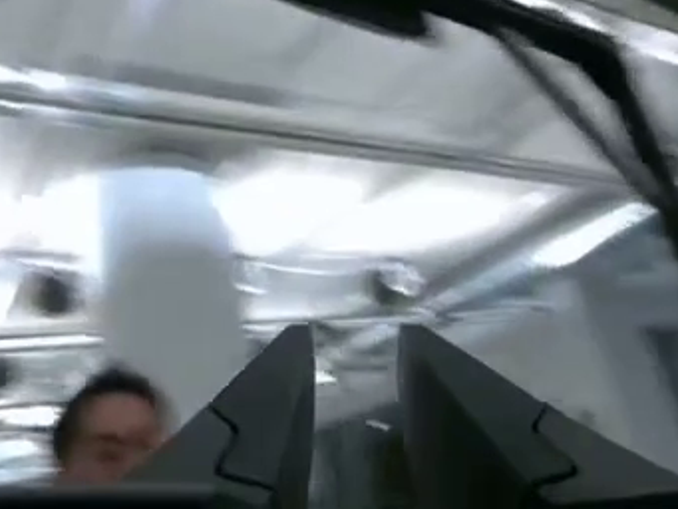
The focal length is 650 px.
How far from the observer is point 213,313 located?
284.6 cm

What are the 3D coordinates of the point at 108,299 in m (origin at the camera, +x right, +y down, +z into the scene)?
(-0.955, 0.185, 2.613)

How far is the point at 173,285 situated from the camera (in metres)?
2.763

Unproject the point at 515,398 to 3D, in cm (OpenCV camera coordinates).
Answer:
(2.1, 1.7, 8.0)

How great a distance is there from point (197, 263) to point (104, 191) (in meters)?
0.510

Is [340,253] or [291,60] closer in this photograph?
[291,60]

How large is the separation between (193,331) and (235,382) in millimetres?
2764

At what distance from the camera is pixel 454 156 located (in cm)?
323.1

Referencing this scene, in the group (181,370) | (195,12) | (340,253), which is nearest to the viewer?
(195,12)

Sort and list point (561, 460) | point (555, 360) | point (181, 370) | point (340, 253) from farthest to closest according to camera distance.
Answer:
point (555, 360) > point (340, 253) > point (181, 370) > point (561, 460)

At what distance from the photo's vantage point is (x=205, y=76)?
228.0 cm

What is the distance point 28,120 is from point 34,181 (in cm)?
37.3

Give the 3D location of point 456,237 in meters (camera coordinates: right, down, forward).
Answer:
(0.732, -0.108, 4.106)

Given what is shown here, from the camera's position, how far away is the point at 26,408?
11.673 feet

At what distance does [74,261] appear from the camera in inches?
121.76

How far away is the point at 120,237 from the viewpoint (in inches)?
106.19

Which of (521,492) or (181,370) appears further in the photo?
(181,370)

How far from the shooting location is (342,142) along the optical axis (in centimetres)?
282.8

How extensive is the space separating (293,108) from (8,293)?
177.4 cm

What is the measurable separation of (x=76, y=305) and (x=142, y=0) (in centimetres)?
195.1

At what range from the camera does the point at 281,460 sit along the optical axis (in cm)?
6.5

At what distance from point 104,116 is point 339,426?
2.867m

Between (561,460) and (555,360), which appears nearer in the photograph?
(561,460)
